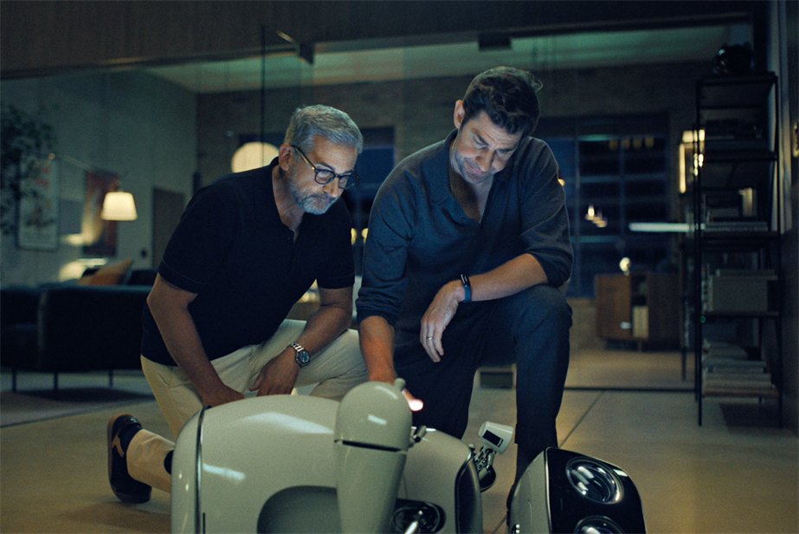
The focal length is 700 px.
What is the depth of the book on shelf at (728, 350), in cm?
300.6
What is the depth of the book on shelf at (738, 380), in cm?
283.4
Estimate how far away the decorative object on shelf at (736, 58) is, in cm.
306.4
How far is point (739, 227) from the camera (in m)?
2.959
